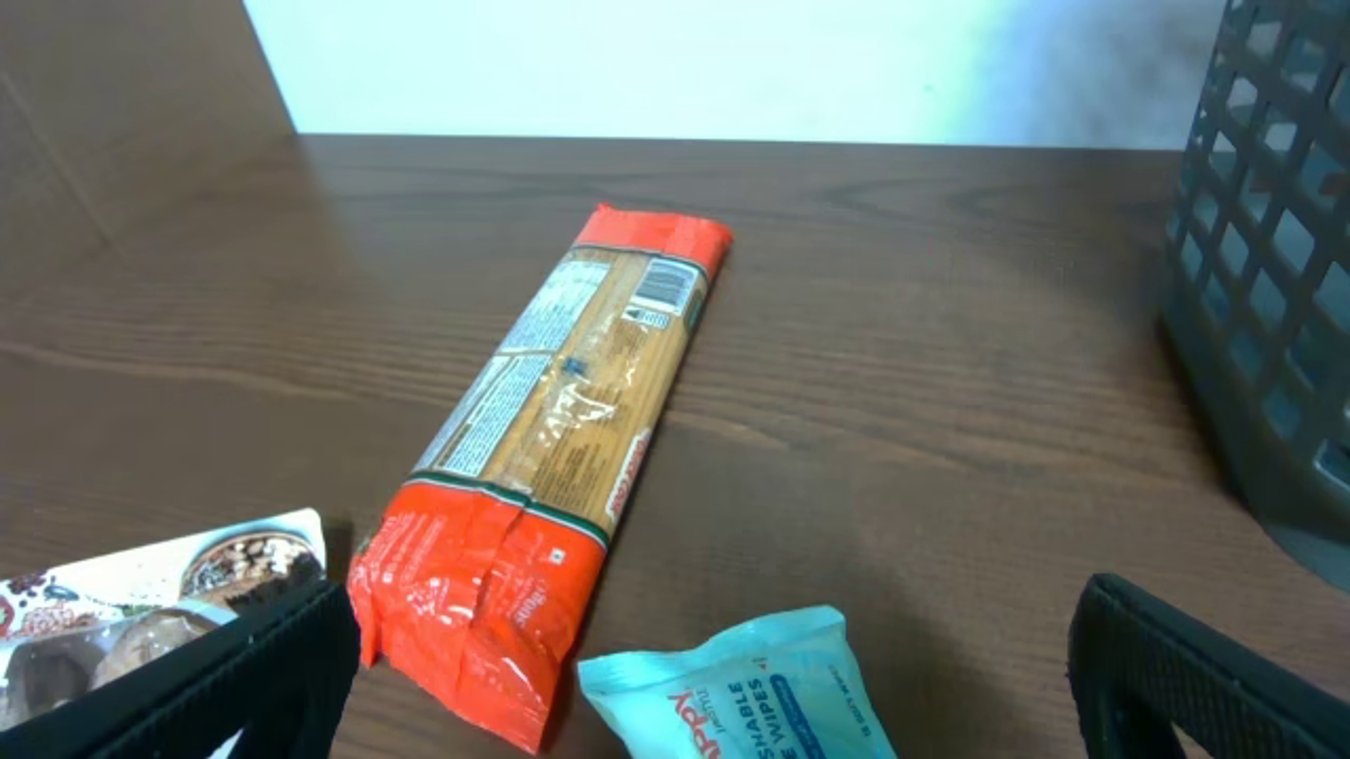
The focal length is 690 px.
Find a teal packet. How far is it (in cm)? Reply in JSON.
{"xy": [756, 696], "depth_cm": 18.2}
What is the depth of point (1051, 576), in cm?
24.4
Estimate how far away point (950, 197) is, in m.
0.475
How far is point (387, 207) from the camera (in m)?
0.526
